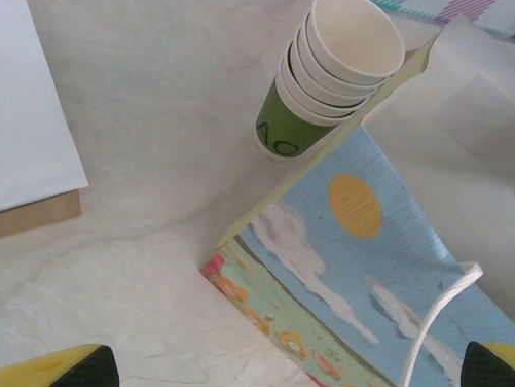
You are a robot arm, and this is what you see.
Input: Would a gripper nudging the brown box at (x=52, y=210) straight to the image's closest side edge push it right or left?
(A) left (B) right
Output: (A) left
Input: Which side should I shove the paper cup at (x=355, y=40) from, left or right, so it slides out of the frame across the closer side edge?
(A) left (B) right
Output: (A) left
